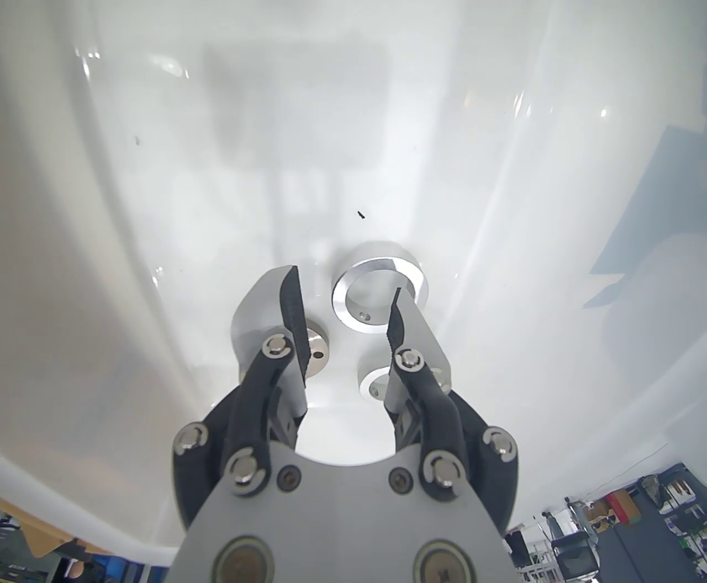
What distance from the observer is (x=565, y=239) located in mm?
140

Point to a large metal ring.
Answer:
[381,261]

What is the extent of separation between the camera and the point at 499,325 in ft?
0.580

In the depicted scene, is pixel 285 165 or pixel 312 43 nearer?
pixel 312 43

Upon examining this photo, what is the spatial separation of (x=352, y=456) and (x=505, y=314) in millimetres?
222

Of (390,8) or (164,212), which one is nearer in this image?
(390,8)

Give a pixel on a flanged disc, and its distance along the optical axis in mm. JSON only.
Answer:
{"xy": [317, 348], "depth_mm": 166}

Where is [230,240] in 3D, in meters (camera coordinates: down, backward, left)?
(-0.028, -0.131, 0.057)

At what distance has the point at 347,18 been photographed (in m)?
0.086

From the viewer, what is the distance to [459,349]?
0.620ft

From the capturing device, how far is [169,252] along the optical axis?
0.133m

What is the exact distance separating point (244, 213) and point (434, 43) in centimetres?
10.2

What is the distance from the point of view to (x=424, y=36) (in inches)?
3.52

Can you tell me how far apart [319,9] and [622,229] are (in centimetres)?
18.5

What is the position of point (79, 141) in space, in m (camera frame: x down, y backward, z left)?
(-0.065, -0.101, 0.111)

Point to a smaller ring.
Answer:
(372,380)

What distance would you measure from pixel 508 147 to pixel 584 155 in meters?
0.039

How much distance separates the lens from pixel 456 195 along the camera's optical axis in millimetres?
124

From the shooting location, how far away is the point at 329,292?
15.3 cm
